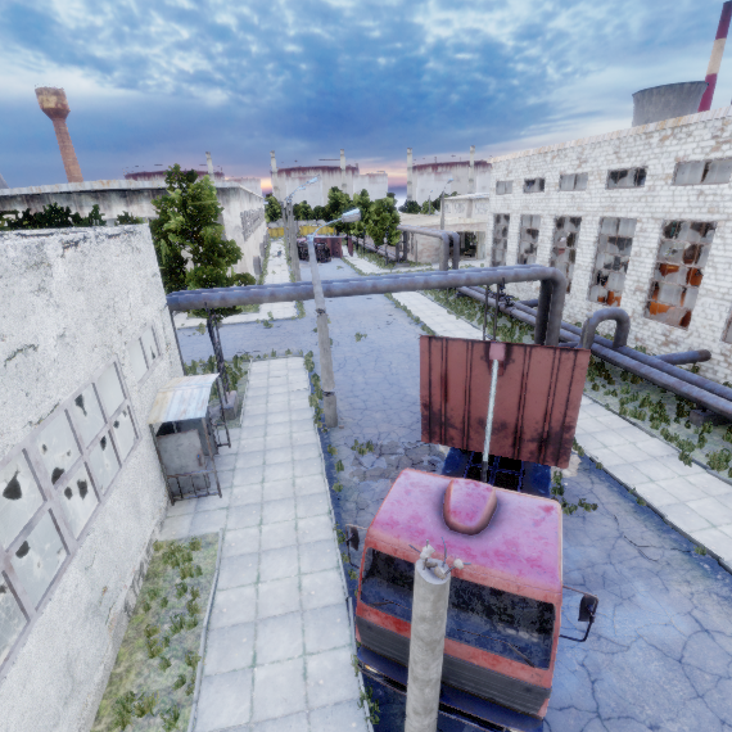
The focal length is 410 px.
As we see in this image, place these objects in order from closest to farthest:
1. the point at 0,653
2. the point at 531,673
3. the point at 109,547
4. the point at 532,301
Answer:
the point at 531,673 → the point at 0,653 → the point at 109,547 → the point at 532,301

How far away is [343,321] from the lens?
31.5 m

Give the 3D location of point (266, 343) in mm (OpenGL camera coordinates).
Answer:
(-6612, 1457, -27314)

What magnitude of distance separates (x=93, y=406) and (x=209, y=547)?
833 cm

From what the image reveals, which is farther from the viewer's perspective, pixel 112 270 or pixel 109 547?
pixel 112 270

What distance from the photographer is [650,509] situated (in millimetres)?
11607

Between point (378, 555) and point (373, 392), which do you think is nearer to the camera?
point (378, 555)

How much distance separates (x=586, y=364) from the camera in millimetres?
7278

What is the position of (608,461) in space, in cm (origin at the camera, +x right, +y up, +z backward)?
(814, -324, -1377)

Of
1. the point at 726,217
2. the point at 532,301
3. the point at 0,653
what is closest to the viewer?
the point at 0,653

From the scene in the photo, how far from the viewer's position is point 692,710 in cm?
701

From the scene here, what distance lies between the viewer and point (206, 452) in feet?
48.8

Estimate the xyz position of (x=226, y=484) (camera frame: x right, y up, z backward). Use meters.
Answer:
(-4.60, -3.94, -13.44)

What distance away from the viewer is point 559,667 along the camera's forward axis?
776 centimetres

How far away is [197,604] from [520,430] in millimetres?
8160

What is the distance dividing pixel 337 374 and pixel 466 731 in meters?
16.4

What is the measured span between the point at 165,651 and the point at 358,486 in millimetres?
6440

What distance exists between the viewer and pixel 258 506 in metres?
12.4

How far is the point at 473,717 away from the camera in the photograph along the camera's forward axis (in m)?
6.04

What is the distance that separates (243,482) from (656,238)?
23281 mm

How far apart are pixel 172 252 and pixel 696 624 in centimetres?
2221

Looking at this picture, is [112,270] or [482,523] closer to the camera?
[482,523]

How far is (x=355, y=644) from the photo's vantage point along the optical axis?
8.19 metres
